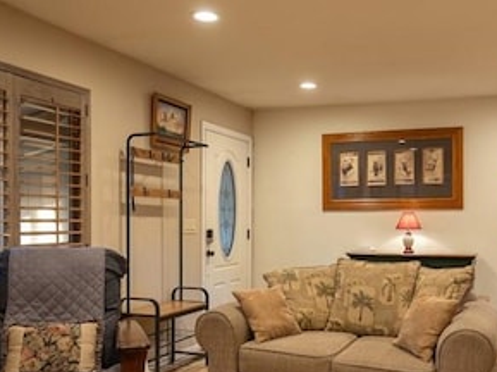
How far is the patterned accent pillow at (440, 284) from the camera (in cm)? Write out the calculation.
Endpoints: (416, 280), (473, 284)
Real size ~ 35.6 cm
Size in the image = sqrt((473 - 416)**2 + (284 - 280)**2) = 57 px
Focal length ~ 550 px
Distance from the camera = focal length * real size / size in the image = 550 * 35.6 / 57 = 343.5 cm
